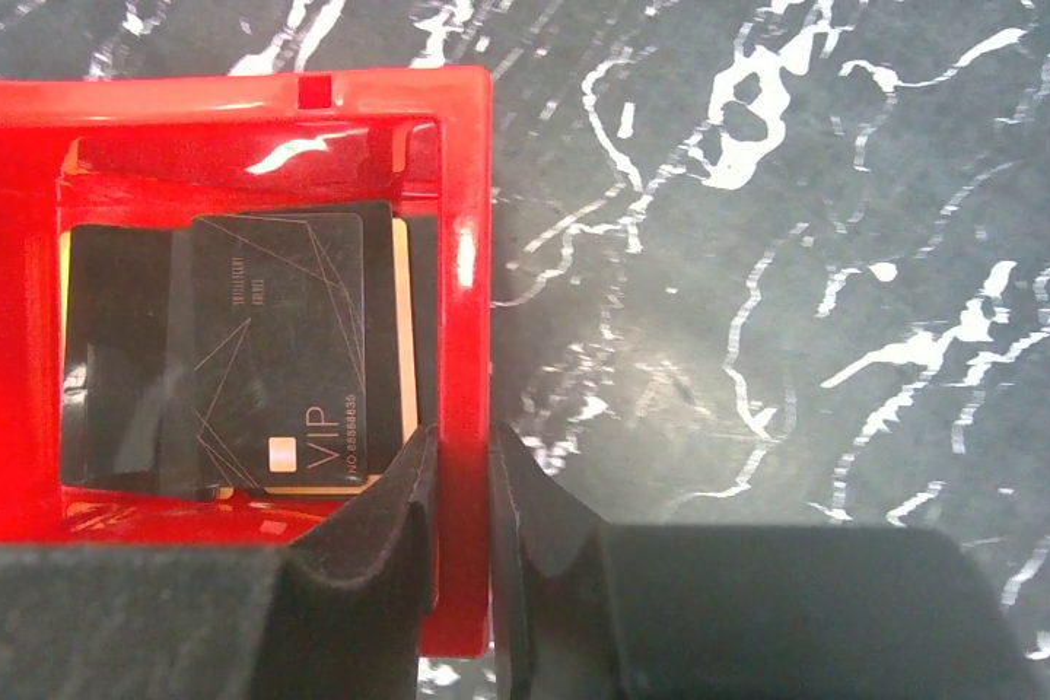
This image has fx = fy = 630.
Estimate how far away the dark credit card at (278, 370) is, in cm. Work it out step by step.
Real size: about 7.6 cm
Edge pixels: (277, 213), (280, 486)
Size in pixels = sqrt((280 - 277)^2 + (486 - 213)^2) = 273 px
Depth = focal length * real size / size in pixels = 630 * 7.6 / 273 = 17.5 cm
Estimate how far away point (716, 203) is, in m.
0.196
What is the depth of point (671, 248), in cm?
19.7
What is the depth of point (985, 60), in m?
0.187
